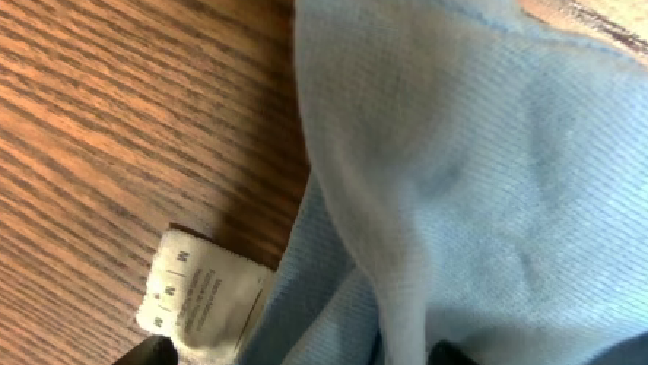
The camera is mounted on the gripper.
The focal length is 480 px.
**Question:** quick check: the surface at (190, 286) or the surface at (466, 62) closer to cam?
**Answer:** The surface at (466, 62)

**Question:** Could you tell me how far apart the surface at (585, 191) and the surface at (283, 333) really are (cm)?
**Answer:** About 6.2 cm

**Question:** What distance is the surface at (283, 333) from the camera at (cm)?
**Answer:** About 9.7 cm

**Question:** camera to the surface at (533, 327) distance pls
Report lengths in cm.
**Answer:** About 8.3 cm

**Question:** What depth would a depth sensor at the camera report for the surface at (73, 91) (cm)?
**Answer:** About 9.3 cm

**Question:** distance camera the surface at (511, 149)
Report lengths in cm.
**Answer:** About 7.7 cm

